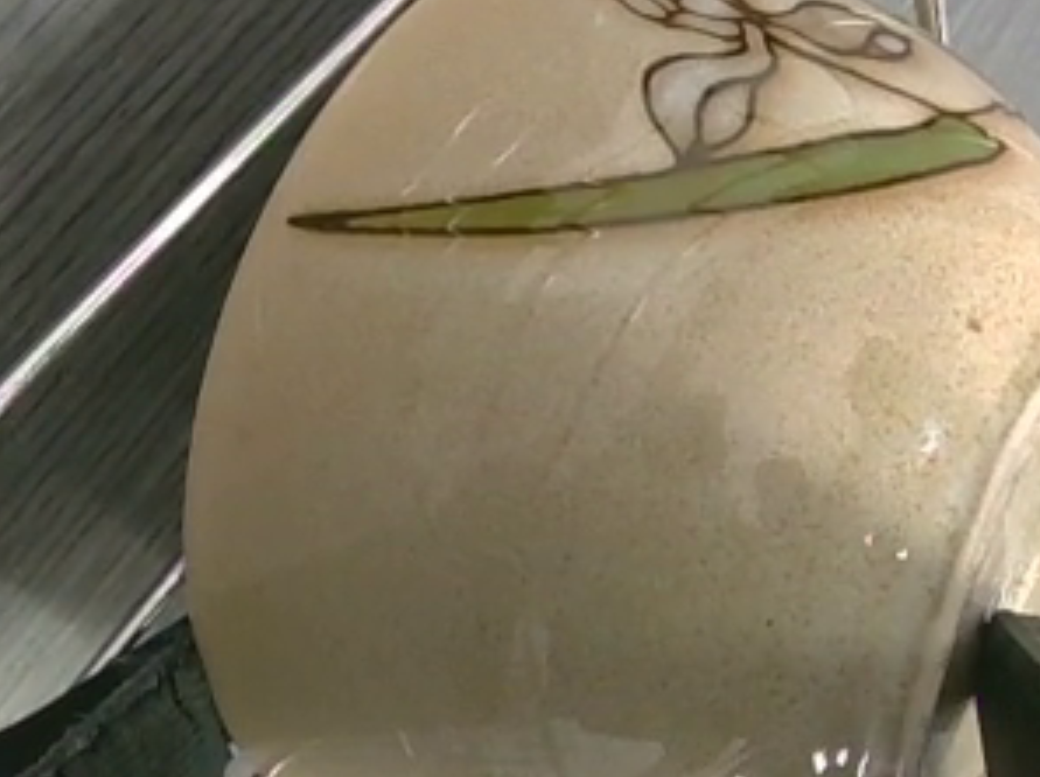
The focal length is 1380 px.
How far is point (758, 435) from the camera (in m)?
0.109
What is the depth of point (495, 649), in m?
0.109
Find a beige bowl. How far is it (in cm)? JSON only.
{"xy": [677, 348], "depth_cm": 10.9}
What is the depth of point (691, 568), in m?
0.108
